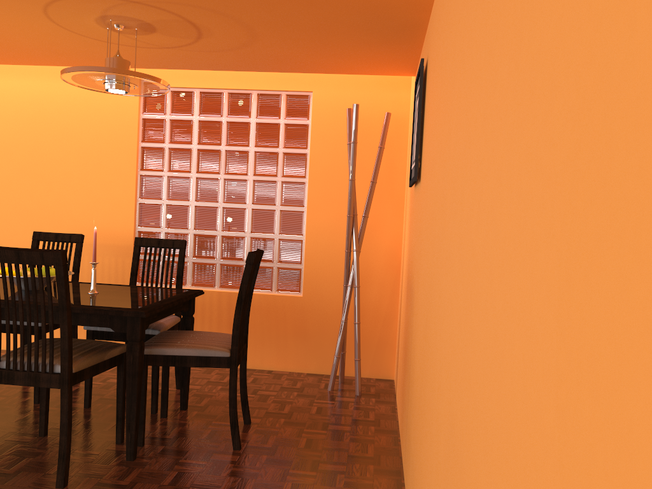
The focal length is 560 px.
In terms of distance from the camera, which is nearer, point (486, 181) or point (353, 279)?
point (486, 181)

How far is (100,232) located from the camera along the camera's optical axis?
11.7 feet

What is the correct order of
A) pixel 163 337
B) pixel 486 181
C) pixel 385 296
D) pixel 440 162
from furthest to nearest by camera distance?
pixel 385 296 → pixel 163 337 → pixel 440 162 → pixel 486 181

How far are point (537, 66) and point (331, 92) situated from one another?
2.94m

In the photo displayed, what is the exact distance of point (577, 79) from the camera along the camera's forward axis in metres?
0.44

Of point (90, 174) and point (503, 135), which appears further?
point (90, 174)

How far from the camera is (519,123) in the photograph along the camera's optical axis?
619mm

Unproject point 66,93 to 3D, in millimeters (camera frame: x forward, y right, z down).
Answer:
(3549, -1631, -951)

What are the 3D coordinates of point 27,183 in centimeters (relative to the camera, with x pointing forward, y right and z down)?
(359, -190, -39)

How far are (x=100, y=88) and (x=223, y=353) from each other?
129 centimetres

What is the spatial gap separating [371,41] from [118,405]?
184 cm

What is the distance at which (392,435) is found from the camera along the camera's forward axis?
8.29ft

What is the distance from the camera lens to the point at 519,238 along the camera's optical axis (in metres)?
0.59

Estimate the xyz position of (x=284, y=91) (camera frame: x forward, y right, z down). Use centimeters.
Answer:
(344, -25, -93)

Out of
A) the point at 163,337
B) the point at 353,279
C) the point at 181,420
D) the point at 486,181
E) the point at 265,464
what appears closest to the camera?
the point at 486,181

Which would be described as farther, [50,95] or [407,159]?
[50,95]

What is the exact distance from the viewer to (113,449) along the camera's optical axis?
2224mm

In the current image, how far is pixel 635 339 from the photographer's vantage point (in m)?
0.32

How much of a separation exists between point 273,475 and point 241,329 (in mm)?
605

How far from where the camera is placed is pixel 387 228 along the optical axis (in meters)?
3.39

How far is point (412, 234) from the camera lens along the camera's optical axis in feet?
7.88

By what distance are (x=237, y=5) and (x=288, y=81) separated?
1.35 meters

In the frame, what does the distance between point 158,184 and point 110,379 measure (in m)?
1.20
